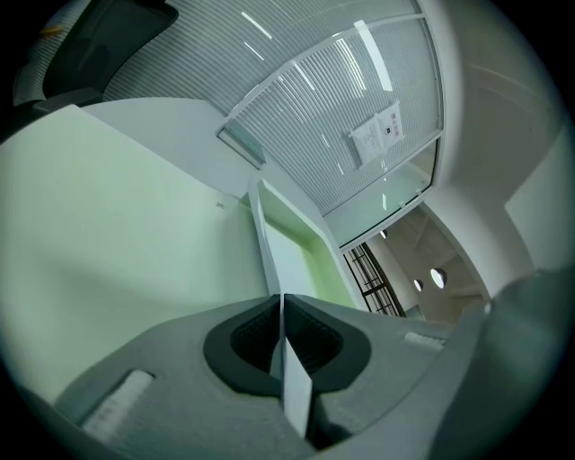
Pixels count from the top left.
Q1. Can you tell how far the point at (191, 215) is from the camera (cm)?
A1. 13.4 centimetres

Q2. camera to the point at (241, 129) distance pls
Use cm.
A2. 43.2 centimetres

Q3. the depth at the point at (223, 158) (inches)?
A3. 11.1 inches

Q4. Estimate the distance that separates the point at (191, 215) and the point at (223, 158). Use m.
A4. 0.212 metres

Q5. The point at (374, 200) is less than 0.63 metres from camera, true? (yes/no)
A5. No

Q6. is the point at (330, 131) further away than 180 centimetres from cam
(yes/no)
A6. No

